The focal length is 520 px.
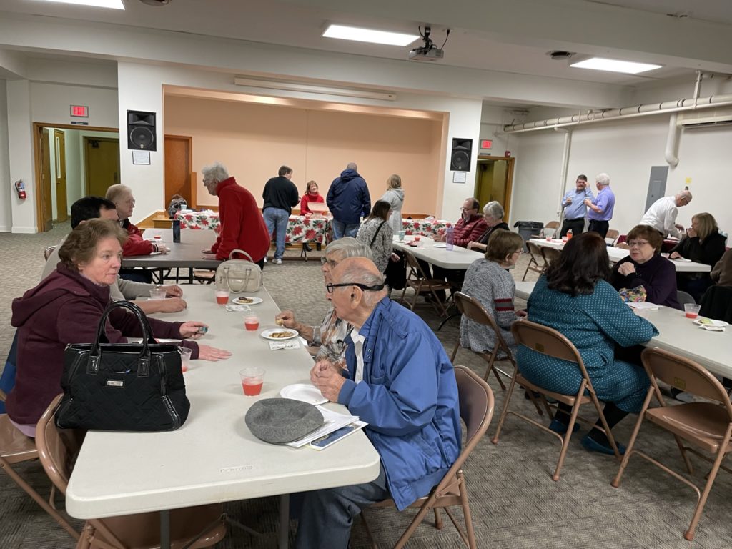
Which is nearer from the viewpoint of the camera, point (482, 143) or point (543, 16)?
point (543, 16)

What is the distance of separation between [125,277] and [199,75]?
6366 millimetres

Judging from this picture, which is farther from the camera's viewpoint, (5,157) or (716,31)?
(5,157)

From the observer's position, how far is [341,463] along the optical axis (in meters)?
1.31

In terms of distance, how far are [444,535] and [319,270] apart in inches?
252

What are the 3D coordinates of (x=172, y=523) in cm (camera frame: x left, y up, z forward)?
(59, -76, 159)

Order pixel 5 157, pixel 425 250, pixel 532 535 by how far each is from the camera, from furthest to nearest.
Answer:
1. pixel 5 157
2. pixel 425 250
3. pixel 532 535

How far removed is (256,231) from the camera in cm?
442

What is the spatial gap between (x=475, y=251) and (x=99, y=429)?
17.1 ft

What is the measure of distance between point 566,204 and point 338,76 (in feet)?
16.7

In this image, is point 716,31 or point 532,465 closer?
point 532,465

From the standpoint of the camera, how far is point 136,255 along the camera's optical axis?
164 inches

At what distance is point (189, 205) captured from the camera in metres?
11.5

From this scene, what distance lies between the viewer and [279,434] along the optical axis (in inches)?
54.7

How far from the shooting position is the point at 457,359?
4441 mm

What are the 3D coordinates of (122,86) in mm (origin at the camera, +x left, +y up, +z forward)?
(4180, 3234, 8891)

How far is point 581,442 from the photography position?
307cm

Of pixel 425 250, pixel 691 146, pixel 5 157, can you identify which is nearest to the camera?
pixel 425 250

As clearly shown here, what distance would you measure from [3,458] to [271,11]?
19.3 feet

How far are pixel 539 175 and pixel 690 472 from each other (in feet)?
36.2

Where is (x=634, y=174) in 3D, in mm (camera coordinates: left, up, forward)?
(-5229, 1943, 10086)

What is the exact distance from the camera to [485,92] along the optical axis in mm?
9773

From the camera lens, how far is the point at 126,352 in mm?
1379
